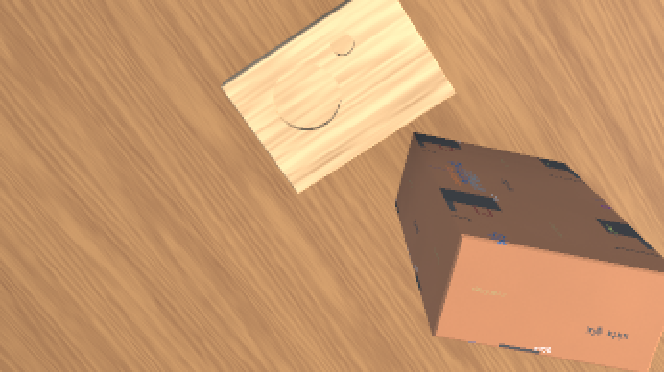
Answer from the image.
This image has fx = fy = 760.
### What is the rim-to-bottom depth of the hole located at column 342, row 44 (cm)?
~0.4 cm

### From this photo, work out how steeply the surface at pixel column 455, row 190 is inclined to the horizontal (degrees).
~90 degrees

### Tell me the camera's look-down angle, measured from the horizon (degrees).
~70 degrees

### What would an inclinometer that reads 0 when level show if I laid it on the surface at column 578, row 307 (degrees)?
~0 degrees

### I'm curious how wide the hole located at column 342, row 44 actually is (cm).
~1.1 cm

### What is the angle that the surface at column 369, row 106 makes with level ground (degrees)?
~0 degrees

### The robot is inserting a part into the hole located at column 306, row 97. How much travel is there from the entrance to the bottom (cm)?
~0.4 cm

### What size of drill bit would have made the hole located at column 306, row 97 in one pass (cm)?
~3.2 cm

